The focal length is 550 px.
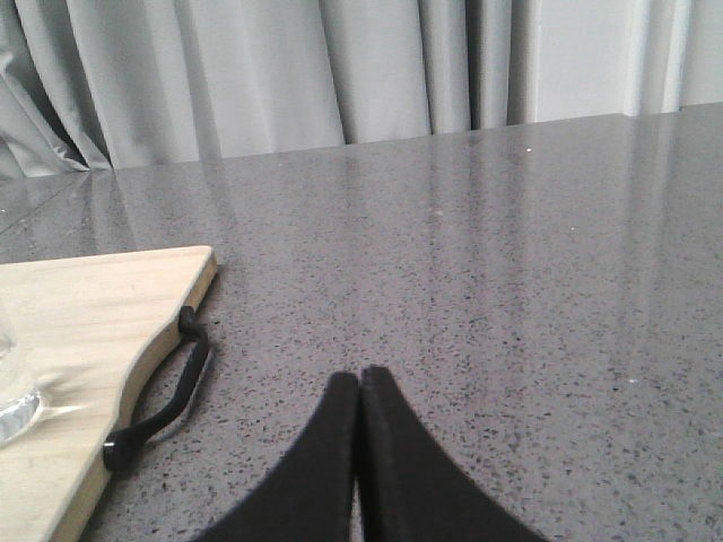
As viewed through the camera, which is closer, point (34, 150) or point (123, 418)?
point (123, 418)

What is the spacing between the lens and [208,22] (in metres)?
0.666

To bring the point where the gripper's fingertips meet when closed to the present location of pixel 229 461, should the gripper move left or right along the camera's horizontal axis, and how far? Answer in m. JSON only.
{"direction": "left", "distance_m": 0.054}

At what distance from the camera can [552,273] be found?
33.8cm

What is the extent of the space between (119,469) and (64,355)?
0.268 feet

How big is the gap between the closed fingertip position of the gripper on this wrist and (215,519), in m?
0.112

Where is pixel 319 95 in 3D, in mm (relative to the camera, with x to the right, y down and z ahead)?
(-57, -201, 679)

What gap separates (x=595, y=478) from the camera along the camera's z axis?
7.76 inches

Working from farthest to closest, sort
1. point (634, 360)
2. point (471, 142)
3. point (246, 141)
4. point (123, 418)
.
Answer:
point (246, 141) > point (471, 142) > point (634, 360) > point (123, 418)

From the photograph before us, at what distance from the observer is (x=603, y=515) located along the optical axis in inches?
7.21

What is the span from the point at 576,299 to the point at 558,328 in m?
0.033

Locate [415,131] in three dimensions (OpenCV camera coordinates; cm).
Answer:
(6.3, -16.2, 70.3)

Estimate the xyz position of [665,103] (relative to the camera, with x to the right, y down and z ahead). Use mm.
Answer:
(375, -195, 696)

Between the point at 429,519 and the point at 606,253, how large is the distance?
1.077 feet

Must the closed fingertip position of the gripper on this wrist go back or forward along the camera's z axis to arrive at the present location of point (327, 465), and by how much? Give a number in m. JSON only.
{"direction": "back", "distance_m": 0.039}

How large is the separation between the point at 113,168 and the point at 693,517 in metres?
0.698

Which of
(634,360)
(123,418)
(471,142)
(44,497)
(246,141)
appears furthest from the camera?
(246,141)

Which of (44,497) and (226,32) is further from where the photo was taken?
(226,32)

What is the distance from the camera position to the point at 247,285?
1.186 feet

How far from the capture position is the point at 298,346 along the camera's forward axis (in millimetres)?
291

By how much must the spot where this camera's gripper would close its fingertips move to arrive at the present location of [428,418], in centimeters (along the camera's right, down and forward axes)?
(2.6, 3.5, 11.5)

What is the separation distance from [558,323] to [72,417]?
22.9 cm

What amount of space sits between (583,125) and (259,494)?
687 mm

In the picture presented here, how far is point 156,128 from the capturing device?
27.59 inches

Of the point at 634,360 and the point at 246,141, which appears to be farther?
the point at 246,141

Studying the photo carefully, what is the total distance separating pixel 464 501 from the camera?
0.228ft

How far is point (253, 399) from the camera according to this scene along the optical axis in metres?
0.255
